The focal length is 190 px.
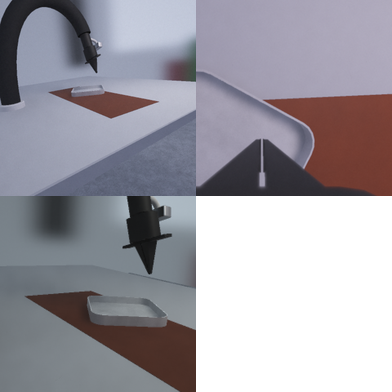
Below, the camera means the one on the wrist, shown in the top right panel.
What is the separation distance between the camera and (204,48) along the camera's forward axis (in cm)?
17.7

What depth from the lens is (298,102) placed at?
0.225 m

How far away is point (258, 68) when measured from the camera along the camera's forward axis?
20.2 cm

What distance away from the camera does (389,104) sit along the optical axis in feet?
0.924

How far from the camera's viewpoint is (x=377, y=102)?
273 mm

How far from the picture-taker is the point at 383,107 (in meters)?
0.277

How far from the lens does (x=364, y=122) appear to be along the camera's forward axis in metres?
0.267

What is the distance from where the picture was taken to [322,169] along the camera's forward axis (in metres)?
0.248
